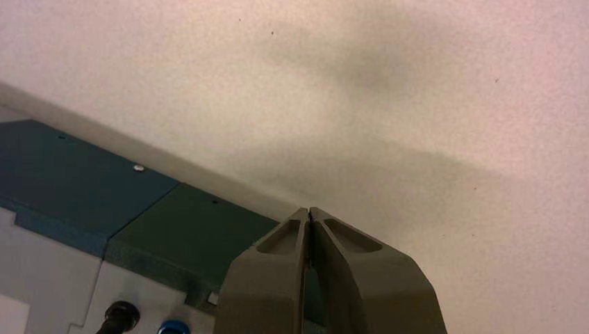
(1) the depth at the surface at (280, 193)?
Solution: Roughly 19.6 cm from the viewpoint.
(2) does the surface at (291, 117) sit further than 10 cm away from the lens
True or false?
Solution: true
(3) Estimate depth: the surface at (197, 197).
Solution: Estimated at 17.6 cm.
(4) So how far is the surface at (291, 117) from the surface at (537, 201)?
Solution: Roughly 16.8 cm.
